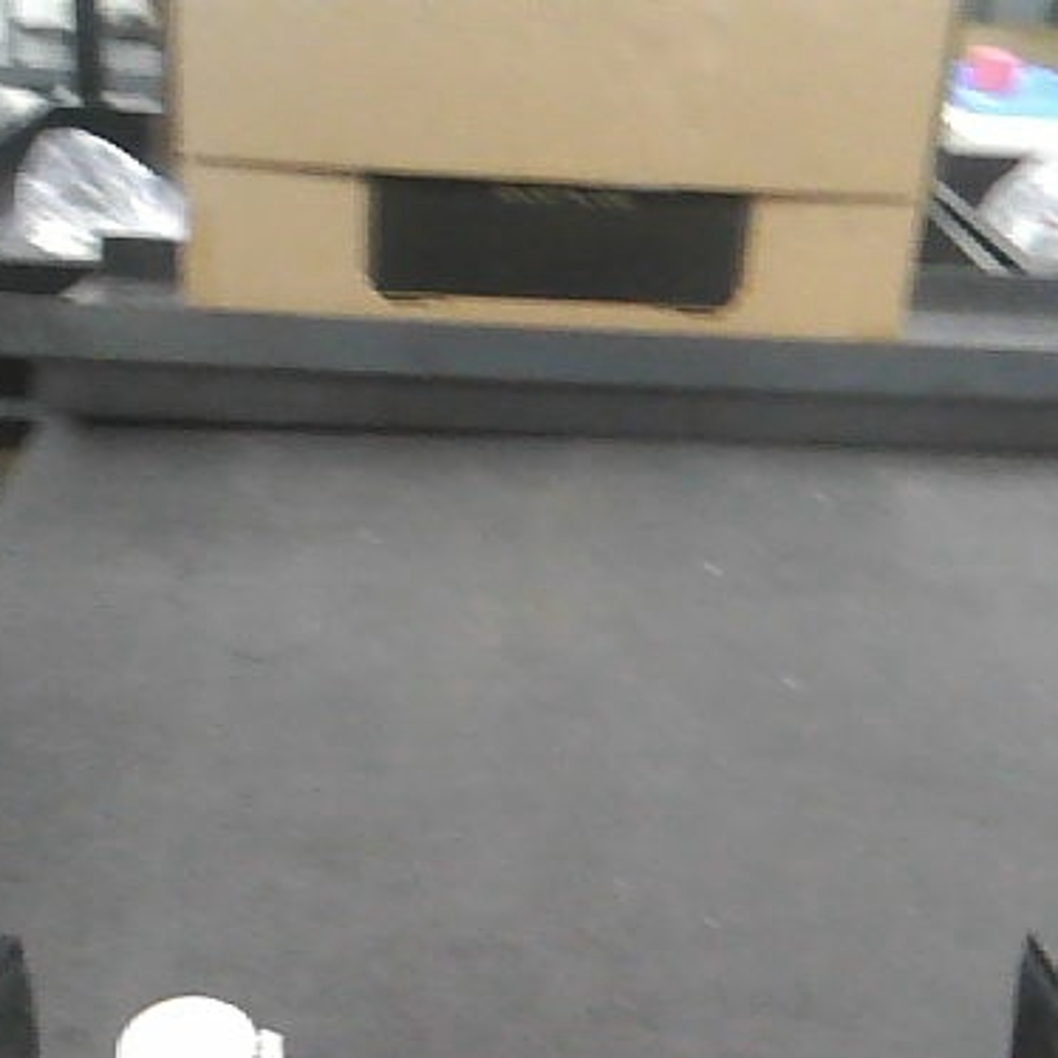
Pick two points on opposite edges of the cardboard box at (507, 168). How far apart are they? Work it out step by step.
True size ~ 46.3 cm
Edges: (182, 168), (932, 168)
Apparent size = 932 - 182 = 750 px
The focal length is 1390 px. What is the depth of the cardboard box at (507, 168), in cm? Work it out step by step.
Depth = focal length * true size / apparent size = 1390 * 46.3 / 750 = 85.8 cm
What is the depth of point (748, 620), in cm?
74.6
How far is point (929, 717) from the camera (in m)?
0.681
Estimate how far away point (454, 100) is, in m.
0.829
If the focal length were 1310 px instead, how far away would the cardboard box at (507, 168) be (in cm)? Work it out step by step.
Depth = focal length * true size / apparent size = 1310 * 46.3 / 750 = 80.9 cm
